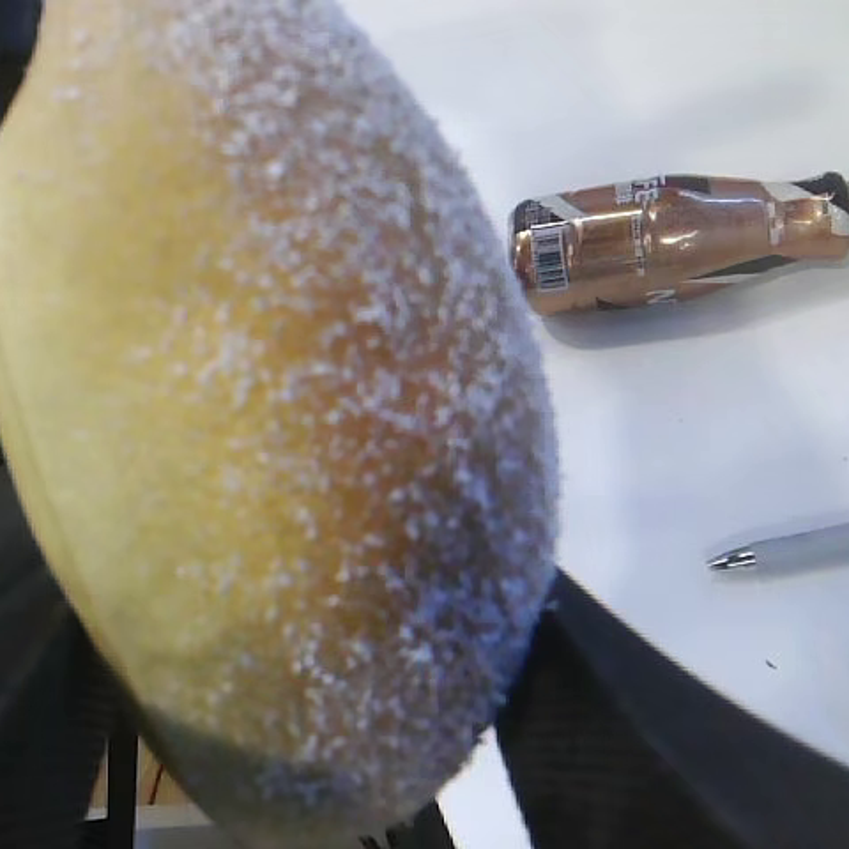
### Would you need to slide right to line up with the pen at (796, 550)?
Yes.

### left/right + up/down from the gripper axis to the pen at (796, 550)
Right by 186 millimeters, down by 112 millimeters.

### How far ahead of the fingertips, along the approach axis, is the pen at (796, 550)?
162 millimeters.

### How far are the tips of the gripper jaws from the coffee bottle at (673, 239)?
320 millimeters.

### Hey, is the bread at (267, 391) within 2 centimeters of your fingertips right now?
No.

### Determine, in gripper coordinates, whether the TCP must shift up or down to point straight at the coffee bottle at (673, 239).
Down.

